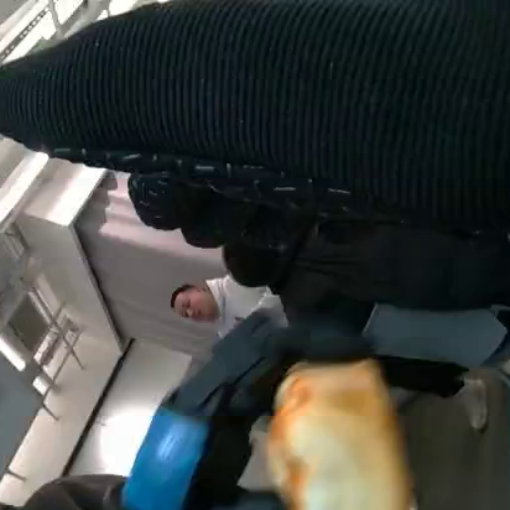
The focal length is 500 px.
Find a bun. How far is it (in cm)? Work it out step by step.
Pixel: (337, 464)
Edge pixels: (270, 470), (401, 437)
Size in the image = sqrt((401 - 270)**2 + (470 - 437)**2) = 135 px
True size ~ 4.8 cm
Depth = focal length * true size / size in the image = 500 * 4.8 / 135 = 17.8 cm
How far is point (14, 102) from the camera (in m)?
0.080
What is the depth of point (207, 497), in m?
0.222
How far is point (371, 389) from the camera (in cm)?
18.0
